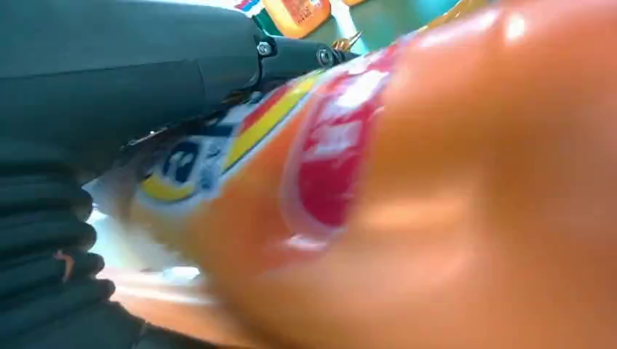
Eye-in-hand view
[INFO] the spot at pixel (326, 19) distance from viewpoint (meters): 0.465
